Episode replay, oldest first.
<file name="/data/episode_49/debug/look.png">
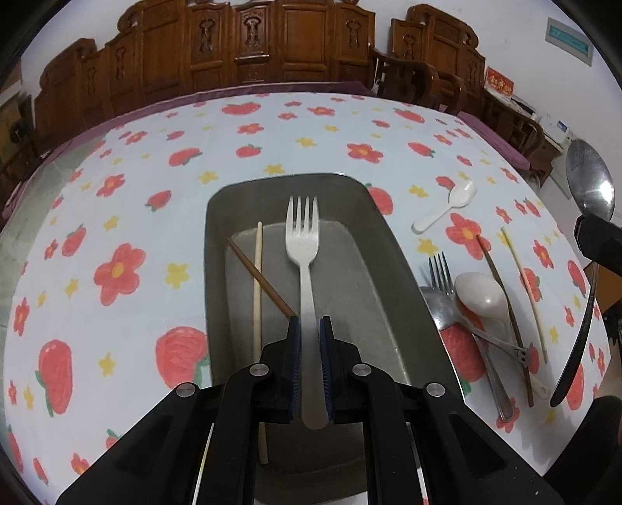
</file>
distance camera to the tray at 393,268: 158 mm
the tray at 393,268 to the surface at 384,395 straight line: 107 mm
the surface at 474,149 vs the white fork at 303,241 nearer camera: The white fork at 303,241
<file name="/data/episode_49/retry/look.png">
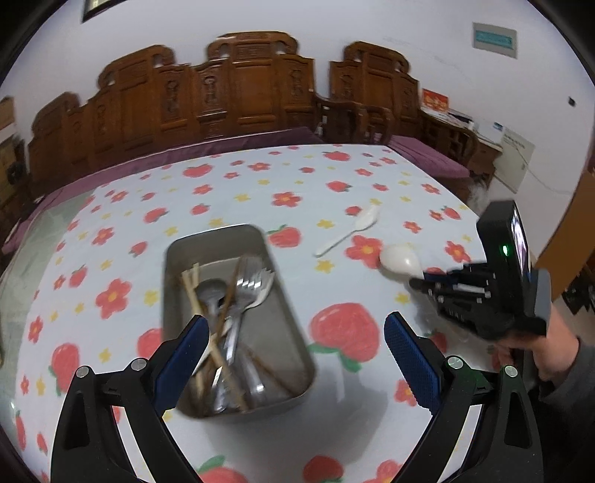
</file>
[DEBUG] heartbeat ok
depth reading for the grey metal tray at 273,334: 231 mm
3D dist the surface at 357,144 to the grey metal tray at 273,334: 701 mm
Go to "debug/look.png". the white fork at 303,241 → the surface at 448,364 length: 127 mm
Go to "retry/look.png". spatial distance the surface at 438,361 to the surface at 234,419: 165 mm
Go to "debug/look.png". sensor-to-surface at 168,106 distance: 717 mm
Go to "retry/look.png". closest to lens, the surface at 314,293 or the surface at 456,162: The surface at 314,293
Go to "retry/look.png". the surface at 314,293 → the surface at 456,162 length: 1384 mm
